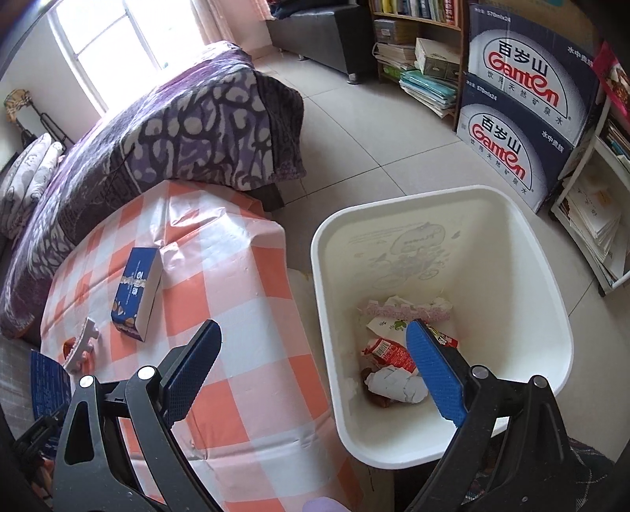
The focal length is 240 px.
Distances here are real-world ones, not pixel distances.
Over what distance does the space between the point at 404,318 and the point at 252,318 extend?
0.28 metres

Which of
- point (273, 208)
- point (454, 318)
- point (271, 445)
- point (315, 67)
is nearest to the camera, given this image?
point (271, 445)

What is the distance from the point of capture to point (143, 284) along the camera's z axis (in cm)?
21.0

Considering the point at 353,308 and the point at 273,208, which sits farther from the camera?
the point at 273,208

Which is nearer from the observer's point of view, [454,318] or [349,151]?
[454,318]

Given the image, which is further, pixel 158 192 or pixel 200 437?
pixel 158 192

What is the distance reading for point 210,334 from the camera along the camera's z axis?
0.315 ft

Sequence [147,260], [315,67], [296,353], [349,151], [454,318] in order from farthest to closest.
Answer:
[315,67] → [349,151] → [454,318] → [147,260] → [296,353]

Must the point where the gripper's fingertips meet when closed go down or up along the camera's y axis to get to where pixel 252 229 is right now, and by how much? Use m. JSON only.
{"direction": "up", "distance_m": 0.066}

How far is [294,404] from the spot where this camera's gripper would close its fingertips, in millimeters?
79

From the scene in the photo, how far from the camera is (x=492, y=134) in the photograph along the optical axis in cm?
46.3

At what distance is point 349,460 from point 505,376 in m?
0.21

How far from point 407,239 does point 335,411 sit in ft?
0.64

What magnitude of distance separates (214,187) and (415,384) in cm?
46.5

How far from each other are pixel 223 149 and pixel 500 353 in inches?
19.98

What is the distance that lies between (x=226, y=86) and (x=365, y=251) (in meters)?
0.35

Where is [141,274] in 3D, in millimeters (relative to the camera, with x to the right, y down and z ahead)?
(-192, 19, 217)

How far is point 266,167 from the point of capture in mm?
399

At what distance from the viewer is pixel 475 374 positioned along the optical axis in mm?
64

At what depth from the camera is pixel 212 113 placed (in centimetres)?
31.9

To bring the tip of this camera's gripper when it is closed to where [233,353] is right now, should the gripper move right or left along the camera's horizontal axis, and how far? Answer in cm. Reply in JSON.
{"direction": "left", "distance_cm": 6.8}

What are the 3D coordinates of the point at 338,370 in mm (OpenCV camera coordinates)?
(16, 79, 158)

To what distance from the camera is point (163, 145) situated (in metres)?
0.33

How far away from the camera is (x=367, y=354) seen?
0.36m

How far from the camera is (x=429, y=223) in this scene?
241 millimetres

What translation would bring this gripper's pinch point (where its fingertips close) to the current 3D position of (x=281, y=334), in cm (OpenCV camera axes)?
(-2.8, 2.6, 6.1)

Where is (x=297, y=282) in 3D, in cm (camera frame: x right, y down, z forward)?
(-2.1, 3.0, 28.4)
